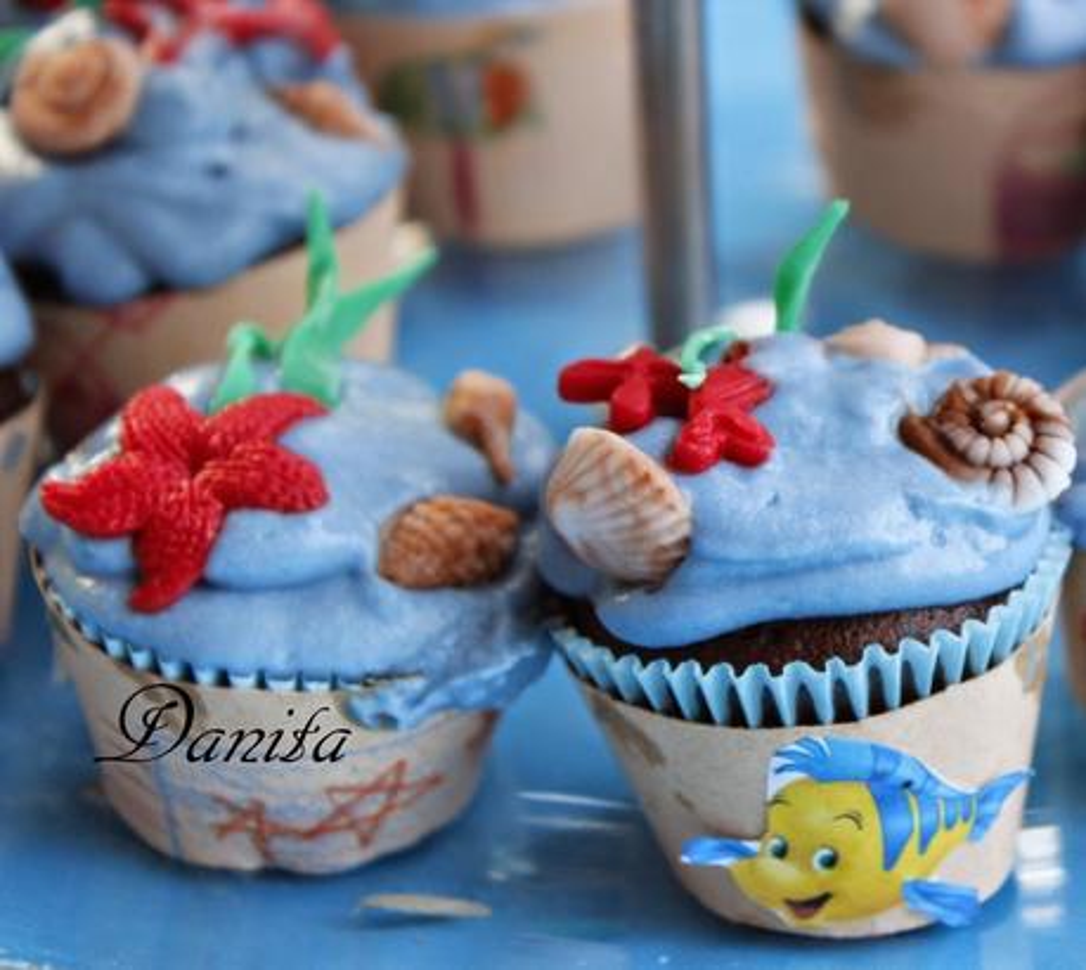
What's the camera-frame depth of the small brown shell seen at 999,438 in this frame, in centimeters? 42.5 centimeters.
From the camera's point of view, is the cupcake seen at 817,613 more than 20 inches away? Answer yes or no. No.
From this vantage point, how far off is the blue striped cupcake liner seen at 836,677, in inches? 16.7 inches.
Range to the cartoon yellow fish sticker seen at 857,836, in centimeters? 43.6 centimeters.
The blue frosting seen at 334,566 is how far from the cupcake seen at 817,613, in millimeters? 70 millimeters.
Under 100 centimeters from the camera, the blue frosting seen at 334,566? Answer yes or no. Yes.
